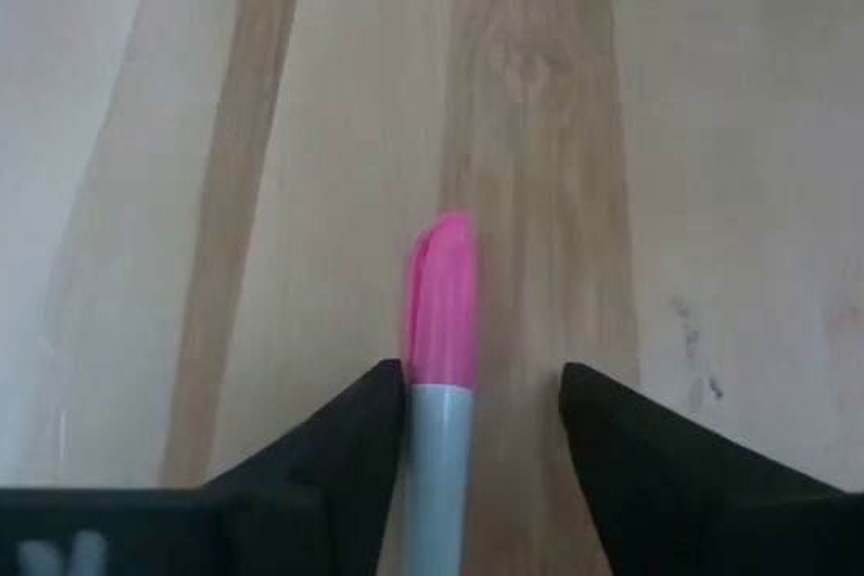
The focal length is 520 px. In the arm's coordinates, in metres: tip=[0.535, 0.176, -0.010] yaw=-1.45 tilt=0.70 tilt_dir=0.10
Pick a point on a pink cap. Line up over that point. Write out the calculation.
Pink cap: at (442, 312)
Going straight down, the gripper lands at: (481, 377)
Gap right in the image: about -0.009 m
Gap up in the image: about 0.011 m
Image right, in the arm's axes = (cos(yaw), sin(yaw)) = (cos(-1.45), sin(-1.45)) = (0.121, -0.993)
Image up, in the arm's axes = (-sin(yaw), cos(yaw)) = (0.993, 0.121)
Move = gap right * image right + gap up * image up = -0.009 * (0.121, -0.993) + 0.011 * (0.993, 0.121) = (0.010, 0.010) m
Target = tip + move = (0.535, 0.176) + (0.010, 0.010) = (0.545, 0.186) m
Length of the move = sqrt(0.010^2 + 0.010^2) = 0.014 m
Already lined up (within 0.02 m)? 0.014 < 0.02, so yes
